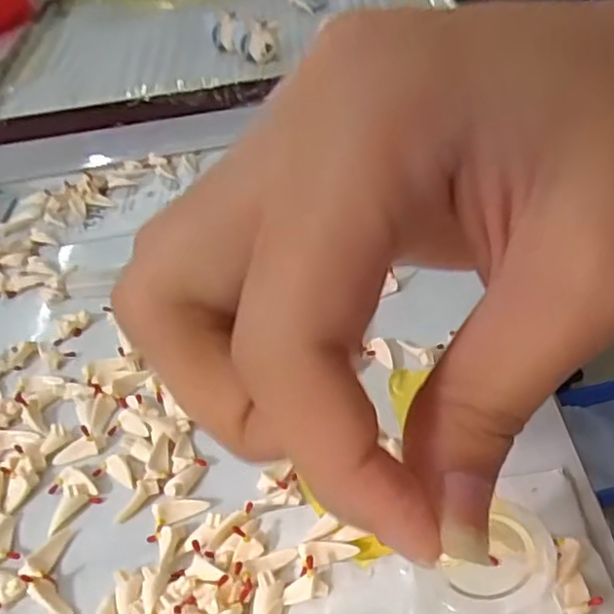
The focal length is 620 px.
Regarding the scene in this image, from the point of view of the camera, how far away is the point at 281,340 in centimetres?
9.1

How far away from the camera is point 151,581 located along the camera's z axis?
160mm

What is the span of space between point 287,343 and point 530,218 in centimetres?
4.2

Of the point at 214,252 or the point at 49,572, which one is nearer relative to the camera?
the point at 214,252

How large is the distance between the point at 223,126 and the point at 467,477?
35.0 centimetres

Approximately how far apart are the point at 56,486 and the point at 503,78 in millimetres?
175

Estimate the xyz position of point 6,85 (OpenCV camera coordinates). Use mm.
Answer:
(-189, -134, 501)

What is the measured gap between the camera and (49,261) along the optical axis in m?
0.313

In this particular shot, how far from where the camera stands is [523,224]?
9.7cm

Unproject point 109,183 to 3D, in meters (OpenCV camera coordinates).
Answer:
(-0.094, -0.055, 0.363)

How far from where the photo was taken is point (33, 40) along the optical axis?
0.540 meters

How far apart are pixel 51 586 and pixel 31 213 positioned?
0.222 meters

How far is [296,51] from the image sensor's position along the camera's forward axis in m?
0.476

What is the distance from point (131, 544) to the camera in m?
0.179

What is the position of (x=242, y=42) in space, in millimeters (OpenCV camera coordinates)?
(-32, -154, 447)

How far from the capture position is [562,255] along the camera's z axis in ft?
0.305

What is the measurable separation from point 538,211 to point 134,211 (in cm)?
27.5

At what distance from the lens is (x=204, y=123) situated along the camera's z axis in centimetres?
41.7
